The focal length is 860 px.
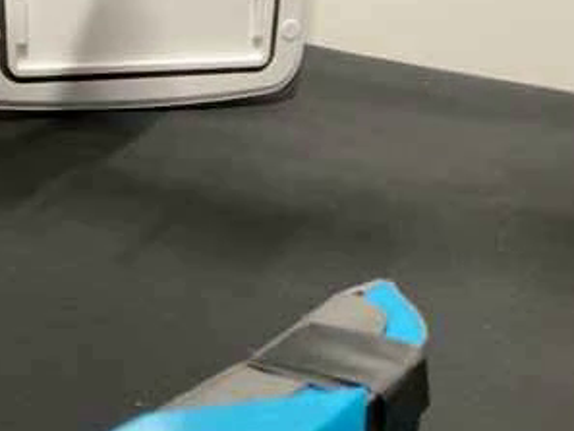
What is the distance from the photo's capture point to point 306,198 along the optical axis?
1.728 feet

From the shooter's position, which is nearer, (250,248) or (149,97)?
(250,248)

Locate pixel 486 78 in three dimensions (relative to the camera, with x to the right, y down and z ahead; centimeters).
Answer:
(17.8, -12.3, 78.5)

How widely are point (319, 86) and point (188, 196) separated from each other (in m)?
0.256

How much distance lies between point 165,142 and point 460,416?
30.2 centimetres

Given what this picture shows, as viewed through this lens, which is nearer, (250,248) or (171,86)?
(250,248)

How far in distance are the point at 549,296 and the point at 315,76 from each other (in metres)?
0.355

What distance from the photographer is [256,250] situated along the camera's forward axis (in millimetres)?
460

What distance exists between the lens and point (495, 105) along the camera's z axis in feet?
2.380

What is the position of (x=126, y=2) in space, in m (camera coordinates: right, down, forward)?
(-0.111, -0.146, 0.594)

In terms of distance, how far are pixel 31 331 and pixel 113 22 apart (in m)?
0.292

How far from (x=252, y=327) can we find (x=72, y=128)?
0.832 ft

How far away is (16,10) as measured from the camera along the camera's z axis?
0.555 m

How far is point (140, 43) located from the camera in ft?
2.007

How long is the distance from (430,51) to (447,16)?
3.4 centimetres

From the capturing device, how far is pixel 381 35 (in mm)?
794

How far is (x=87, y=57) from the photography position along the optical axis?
59.6cm

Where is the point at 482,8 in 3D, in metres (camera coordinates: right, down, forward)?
(0.169, -0.179, 0.760)

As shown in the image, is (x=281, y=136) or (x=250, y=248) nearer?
(x=250, y=248)

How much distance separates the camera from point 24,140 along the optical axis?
555 millimetres

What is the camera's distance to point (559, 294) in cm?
45.7
